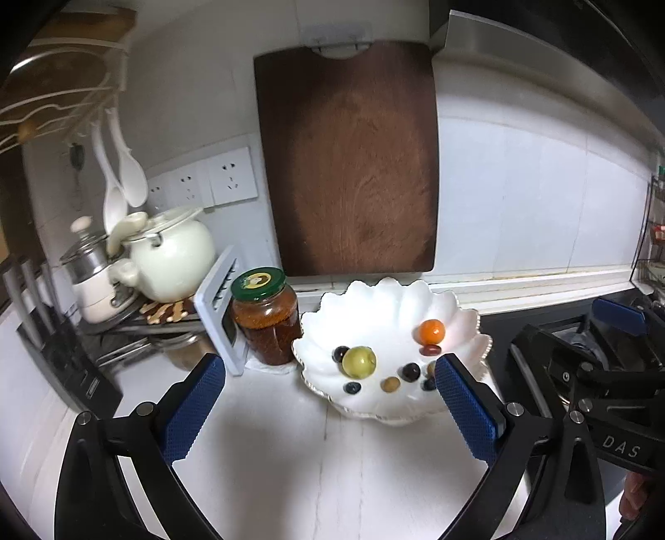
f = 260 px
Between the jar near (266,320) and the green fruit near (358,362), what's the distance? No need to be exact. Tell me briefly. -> I get 14 cm.
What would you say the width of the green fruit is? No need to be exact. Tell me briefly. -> Around 5 cm, I'd say.
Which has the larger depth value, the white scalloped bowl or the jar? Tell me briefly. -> Farther: the white scalloped bowl
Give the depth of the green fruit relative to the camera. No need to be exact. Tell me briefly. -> It's roughly 34 cm from the lens.
